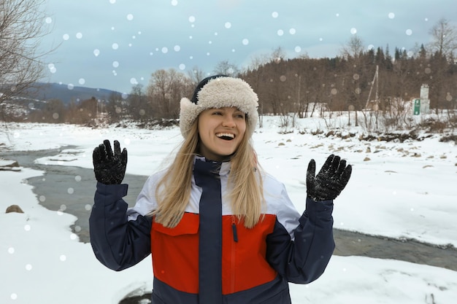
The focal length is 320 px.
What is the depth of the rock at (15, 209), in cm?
565.6
